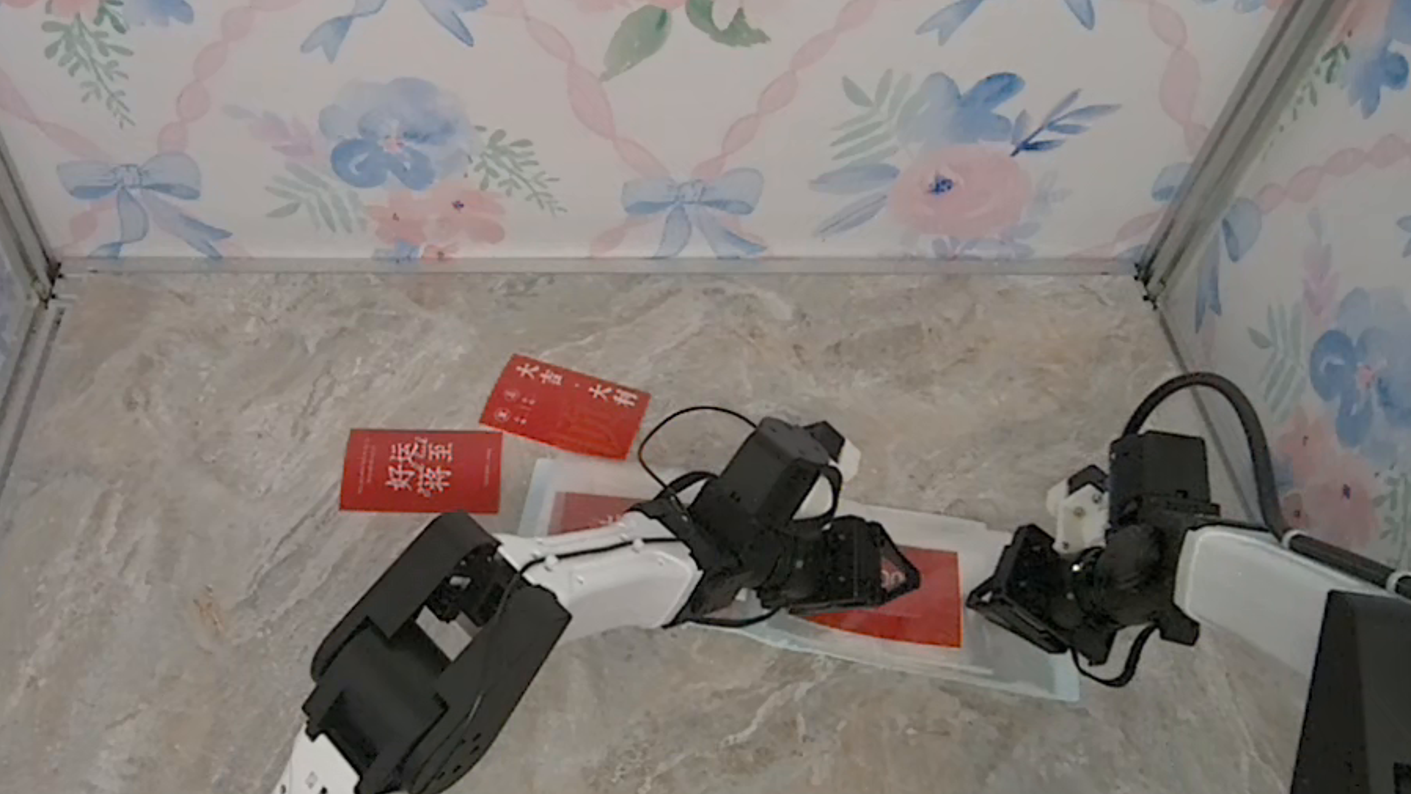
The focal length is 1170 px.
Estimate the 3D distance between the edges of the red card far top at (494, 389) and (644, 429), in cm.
14.8
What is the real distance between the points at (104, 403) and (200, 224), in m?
0.223
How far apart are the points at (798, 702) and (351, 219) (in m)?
0.653
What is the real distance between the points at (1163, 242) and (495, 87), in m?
0.717
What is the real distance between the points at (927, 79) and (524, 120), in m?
0.380
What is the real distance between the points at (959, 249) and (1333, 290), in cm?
34.5
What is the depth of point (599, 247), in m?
1.252
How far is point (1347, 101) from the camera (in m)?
0.996
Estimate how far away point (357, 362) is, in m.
1.156
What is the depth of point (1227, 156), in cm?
111.9
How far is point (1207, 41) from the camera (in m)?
1.060
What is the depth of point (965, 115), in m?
1.129
